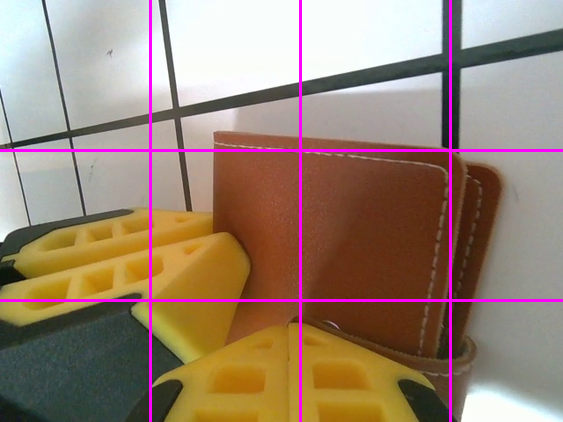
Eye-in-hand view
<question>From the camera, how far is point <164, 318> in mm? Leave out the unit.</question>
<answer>82</answer>
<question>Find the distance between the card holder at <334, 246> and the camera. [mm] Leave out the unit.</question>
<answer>85</answer>
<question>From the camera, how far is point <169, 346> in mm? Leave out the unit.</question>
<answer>86</answer>
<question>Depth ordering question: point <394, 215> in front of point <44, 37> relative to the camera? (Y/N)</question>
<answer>Y</answer>
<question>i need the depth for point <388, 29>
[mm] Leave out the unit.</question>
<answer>84</answer>
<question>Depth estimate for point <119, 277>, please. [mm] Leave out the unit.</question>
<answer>91</answer>
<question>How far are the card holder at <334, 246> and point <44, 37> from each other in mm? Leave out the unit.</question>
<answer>209</answer>
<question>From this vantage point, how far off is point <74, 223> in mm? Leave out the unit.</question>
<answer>120</answer>
